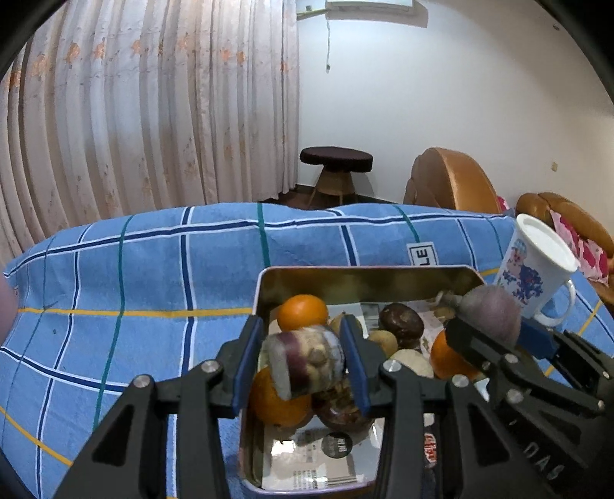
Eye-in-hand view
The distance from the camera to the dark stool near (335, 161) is 1674 mm.
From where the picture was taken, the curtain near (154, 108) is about 767 mm away.
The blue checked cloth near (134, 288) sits 189 mm from the camera.
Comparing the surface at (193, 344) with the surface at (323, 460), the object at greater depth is the surface at (193, 344).
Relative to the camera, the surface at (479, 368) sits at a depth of 77 mm.
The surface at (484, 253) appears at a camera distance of 231 mm.
